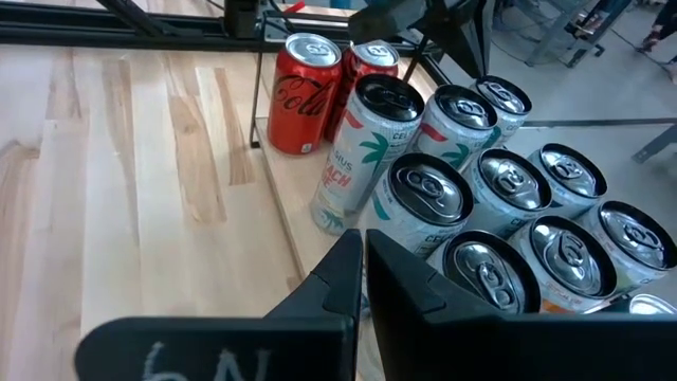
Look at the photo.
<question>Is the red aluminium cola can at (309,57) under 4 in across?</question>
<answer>Yes.</answer>
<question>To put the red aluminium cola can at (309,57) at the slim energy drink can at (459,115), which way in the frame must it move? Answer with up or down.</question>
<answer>Down.</answer>
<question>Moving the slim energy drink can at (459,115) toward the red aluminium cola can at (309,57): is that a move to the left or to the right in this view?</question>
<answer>Left.</answer>
